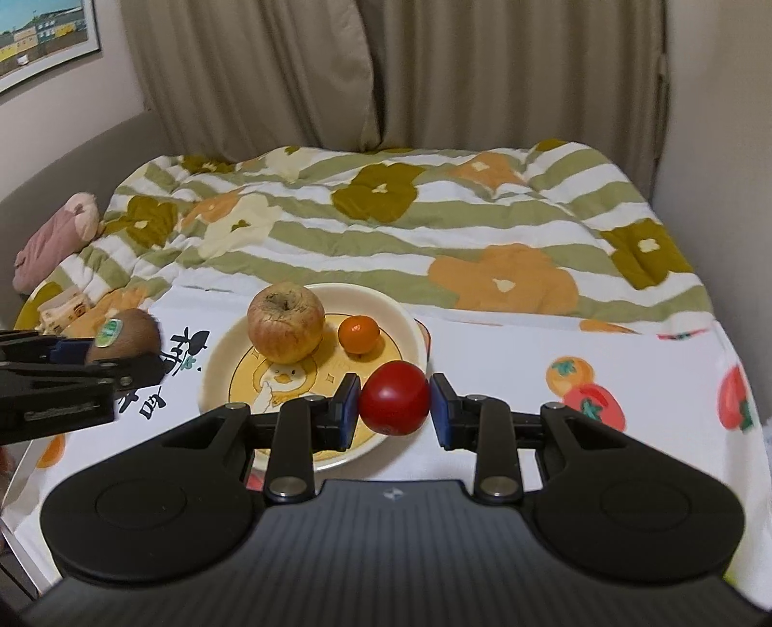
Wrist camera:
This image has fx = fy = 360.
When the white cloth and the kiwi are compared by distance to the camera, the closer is the kiwi.
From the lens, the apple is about 0.282 meters away.
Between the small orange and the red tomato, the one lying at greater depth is the small orange.
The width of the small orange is 0.037 meters.
